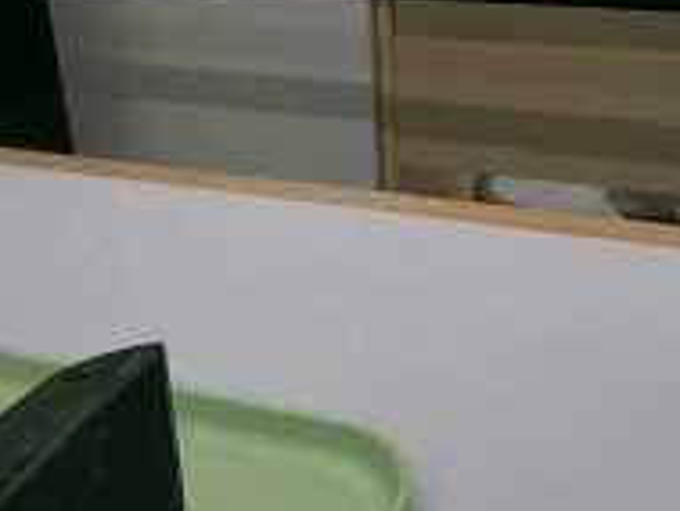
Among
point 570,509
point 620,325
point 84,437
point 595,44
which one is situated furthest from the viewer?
point 595,44

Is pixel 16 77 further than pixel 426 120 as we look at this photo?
No

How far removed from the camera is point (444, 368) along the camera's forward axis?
0.309m

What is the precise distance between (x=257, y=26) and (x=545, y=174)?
0.607 m

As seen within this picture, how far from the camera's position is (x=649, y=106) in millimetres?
1297

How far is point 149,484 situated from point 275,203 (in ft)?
1.393

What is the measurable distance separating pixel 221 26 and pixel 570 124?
69.0 centimetres

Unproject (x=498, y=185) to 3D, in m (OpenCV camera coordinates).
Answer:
(0.391, -0.171, 1.899)

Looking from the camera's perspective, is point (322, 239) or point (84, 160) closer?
point (322, 239)

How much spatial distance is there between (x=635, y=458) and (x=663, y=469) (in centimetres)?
1.0

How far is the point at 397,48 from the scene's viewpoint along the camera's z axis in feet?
4.820

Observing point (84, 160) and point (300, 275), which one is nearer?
point (300, 275)

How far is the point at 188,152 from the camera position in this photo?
1.728 metres

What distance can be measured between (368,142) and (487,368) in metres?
1.260

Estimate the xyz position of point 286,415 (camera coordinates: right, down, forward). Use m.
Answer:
(-0.017, 0.054, 0.265)

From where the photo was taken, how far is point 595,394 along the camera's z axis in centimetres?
28.4

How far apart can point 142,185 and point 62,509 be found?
50.1cm

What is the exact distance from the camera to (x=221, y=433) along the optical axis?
0.273 metres

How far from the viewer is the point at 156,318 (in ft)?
1.202

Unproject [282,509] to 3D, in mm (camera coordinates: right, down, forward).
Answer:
(-17, 76, 235)

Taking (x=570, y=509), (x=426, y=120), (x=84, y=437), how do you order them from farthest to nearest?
(x=426, y=120) > (x=570, y=509) > (x=84, y=437)

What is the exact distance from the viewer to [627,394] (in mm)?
282

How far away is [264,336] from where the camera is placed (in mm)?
345
